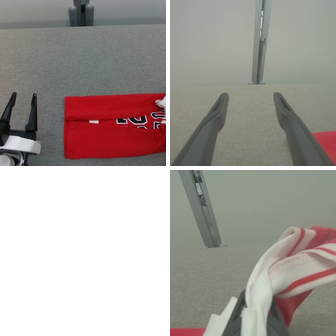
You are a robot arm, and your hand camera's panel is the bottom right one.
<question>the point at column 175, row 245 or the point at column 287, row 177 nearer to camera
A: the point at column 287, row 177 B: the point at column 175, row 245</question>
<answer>A</answer>
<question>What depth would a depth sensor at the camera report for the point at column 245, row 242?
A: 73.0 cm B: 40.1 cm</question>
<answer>A</answer>
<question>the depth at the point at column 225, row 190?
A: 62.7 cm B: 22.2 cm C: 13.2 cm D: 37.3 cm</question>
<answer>A</answer>
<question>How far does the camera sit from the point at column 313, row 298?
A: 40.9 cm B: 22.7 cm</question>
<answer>B</answer>
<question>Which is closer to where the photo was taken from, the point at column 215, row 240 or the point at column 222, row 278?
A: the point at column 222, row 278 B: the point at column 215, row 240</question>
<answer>A</answer>
